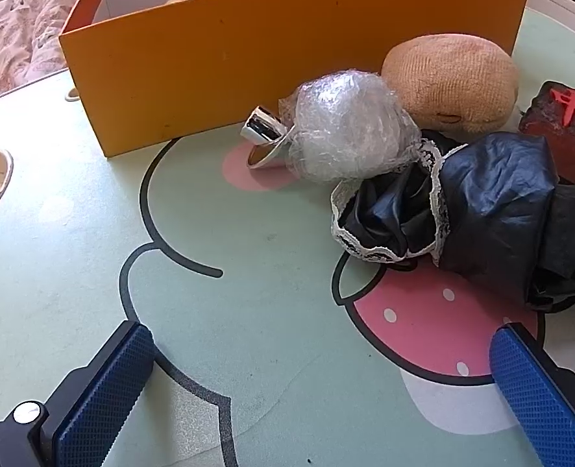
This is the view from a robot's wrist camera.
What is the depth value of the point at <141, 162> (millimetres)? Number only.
179
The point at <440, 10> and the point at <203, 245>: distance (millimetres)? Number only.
154
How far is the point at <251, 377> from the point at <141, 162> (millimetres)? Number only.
116
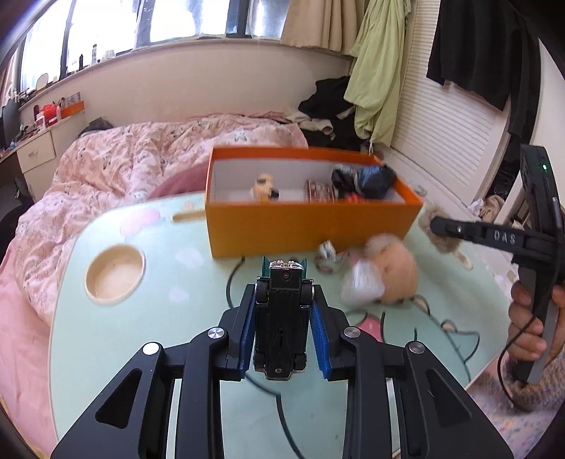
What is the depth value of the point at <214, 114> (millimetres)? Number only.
1172
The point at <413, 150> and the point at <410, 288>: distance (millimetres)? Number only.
1027
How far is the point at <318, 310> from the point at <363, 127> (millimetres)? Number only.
1181
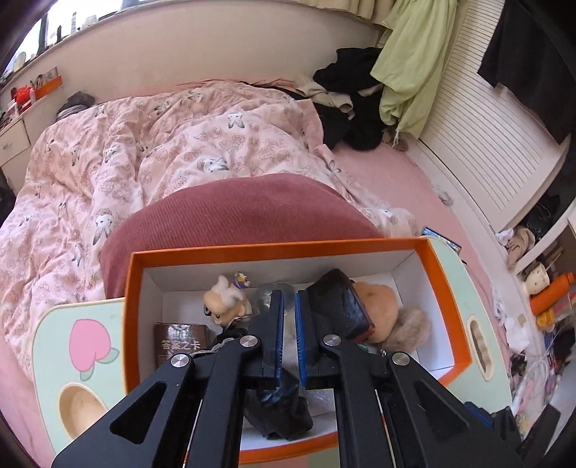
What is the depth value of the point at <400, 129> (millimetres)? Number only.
783
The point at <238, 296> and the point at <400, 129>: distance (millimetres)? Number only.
981
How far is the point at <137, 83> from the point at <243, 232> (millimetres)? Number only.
1186
